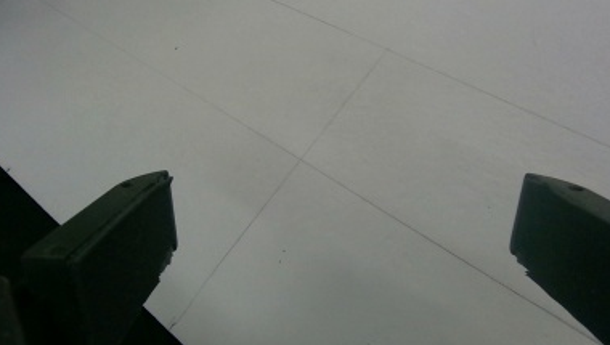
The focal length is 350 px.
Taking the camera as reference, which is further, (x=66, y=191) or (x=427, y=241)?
(x=66, y=191)

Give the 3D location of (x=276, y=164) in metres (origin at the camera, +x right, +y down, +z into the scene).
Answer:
(-0.016, -0.005, 0.201)

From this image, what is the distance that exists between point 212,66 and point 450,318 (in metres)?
0.204

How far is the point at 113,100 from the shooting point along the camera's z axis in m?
0.235

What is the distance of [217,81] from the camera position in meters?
0.231

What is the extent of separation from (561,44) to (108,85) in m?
0.294

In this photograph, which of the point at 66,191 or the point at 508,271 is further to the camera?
the point at 66,191

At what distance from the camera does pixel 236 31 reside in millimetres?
246

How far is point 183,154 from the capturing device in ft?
0.693

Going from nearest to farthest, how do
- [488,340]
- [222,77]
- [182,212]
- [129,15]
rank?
[488,340] < [182,212] < [222,77] < [129,15]

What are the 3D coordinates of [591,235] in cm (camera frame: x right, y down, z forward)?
(5.8, 1.3, 6.9)

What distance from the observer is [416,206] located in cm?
18.1

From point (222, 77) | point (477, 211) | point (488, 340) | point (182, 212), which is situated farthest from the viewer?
point (222, 77)

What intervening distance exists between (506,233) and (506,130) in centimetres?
5.8

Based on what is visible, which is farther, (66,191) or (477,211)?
(66,191)

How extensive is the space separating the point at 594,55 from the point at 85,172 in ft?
1.029

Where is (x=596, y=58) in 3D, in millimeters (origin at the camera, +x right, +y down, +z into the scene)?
(171, -67, 200)

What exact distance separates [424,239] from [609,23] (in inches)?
7.13

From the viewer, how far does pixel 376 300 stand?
166mm

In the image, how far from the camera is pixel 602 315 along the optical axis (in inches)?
2.70

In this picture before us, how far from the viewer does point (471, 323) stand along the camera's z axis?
157 mm

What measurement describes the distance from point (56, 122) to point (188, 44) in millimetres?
103

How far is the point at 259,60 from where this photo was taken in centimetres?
23.3
